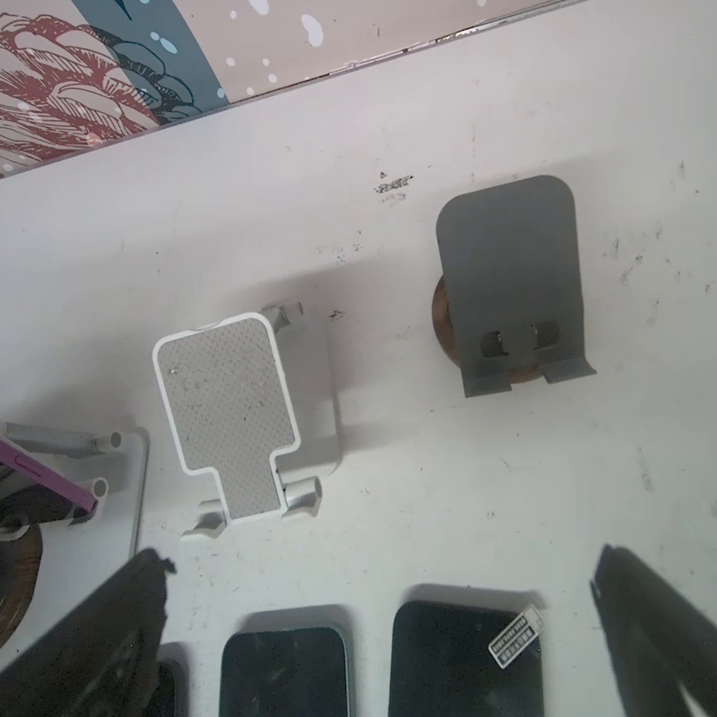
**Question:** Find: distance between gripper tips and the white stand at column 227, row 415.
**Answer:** Roughly 14.9 cm

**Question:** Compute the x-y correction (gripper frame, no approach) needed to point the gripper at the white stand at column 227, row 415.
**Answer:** 7.7 cm left and 5.3 cm down

